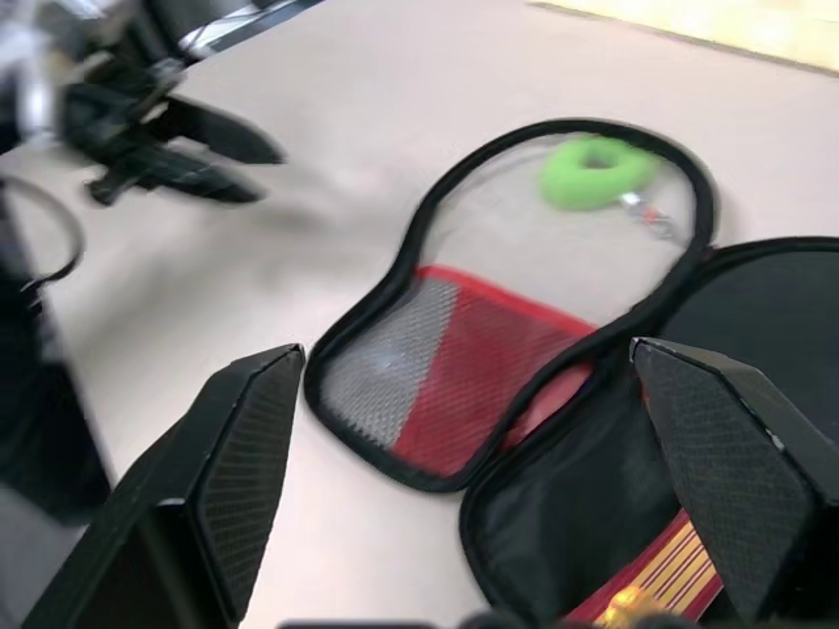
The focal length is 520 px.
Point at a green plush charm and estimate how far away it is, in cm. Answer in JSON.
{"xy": [593, 169], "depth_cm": 33.6}
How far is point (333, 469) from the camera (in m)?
0.255
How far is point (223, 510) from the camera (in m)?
0.066
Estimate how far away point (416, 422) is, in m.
0.261
